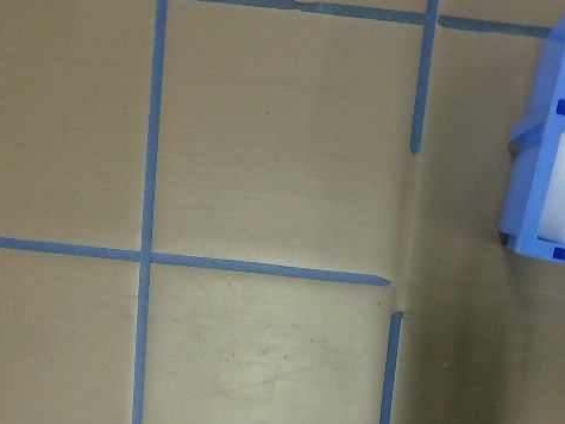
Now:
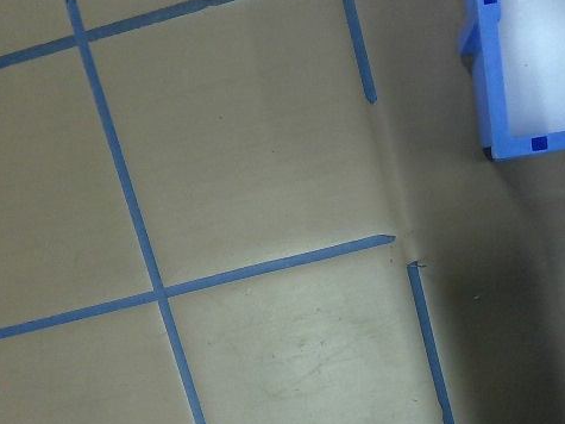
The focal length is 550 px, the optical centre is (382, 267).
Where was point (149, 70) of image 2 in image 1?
[215, 44]
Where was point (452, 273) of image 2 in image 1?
[431, 335]
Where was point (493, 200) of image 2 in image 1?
[492, 282]
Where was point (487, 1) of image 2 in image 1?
[558, 111]
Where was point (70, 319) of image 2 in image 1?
[47, 250]
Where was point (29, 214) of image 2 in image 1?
[45, 135]
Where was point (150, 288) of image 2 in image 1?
[137, 248]
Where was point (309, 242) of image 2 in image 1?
[309, 259]
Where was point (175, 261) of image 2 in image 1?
[173, 231]
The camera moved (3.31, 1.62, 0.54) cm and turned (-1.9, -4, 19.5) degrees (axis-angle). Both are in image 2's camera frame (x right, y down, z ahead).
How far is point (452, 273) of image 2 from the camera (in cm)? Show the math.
In image 1: (431, 335)
Lens distortion: small
Corrected for the turn = (431, 335) rotated by (1.9, 4, -19.5) degrees = (486, 291)
Disparity in x = 486 - 452 = 34 px
Pixels from centre = 486 - 382 = 104 px
Depth = (focal length * move right - pixels from centre * move ahead) / disparity = (550 * 3.31 - 104 * 0.54) / 34 = (1820.5 - 56.16) / 34 = 1764.34 / 34 = 51.9 cm
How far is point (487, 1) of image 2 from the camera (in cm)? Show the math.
In image 1: (558, 111)
Lens distortion: small
Corrected for the turn = (558, 111) rotated by (1.9, 4, -19.5) degrees = (535, 29)
Disparity in x = 535 - 487 = 48 px
Pixels from centre = 535 - 382 = 153 px
Depth = (focal length * move right - pixels from centre * move ahead) / disparity = (550 * 3.31 - 153 * 0.54) / 48 = (1820.5 - 82.62) / 48 = 1737.88 / 48 = 36.2 cm
